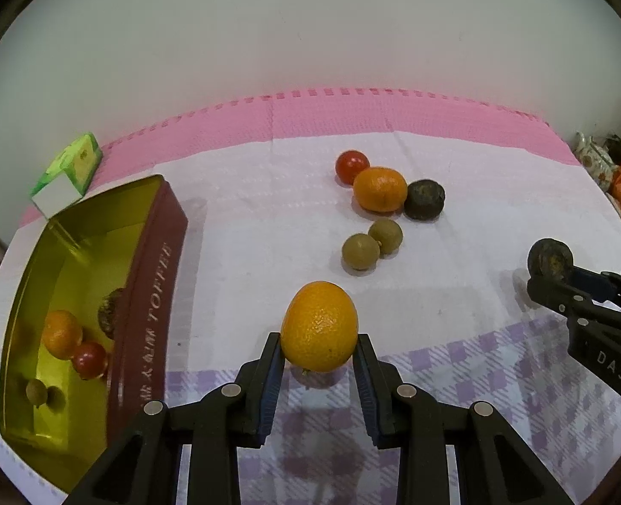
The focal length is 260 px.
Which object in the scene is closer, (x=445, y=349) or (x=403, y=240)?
(x=445, y=349)

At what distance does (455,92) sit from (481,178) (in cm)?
26.5

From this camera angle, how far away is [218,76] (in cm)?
33.4

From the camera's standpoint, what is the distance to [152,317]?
139mm

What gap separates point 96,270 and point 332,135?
0.29 meters

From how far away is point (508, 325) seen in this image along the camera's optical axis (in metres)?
0.14

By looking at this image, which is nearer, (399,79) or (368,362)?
(368,362)

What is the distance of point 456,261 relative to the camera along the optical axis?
17.4 centimetres

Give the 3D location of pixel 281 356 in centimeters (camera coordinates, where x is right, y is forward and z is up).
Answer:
(-1.3, 10.5, -4.4)

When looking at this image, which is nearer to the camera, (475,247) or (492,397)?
(492,397)

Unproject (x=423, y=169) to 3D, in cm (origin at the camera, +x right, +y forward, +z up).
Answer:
(11.4, 24.1, 8.6)

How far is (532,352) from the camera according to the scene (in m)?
0.12

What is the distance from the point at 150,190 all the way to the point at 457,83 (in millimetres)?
504

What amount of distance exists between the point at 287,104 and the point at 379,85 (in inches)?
6.47

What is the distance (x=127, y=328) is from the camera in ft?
0.37

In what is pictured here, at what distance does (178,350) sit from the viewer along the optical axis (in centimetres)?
14.7

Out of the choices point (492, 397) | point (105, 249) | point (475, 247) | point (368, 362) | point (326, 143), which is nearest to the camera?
point (368, 362)

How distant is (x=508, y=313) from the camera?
0.478ft

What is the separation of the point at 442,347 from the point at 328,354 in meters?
0.09

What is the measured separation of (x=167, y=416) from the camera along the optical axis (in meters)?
0.06

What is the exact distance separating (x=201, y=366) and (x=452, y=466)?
16.2 centimetres

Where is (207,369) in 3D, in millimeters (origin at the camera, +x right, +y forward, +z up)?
(-63, 139, -70)

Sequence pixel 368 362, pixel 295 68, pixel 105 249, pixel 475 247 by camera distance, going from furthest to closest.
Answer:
pixel 295 68, pixel 105 249, pixel 475 247, pixel 368 362
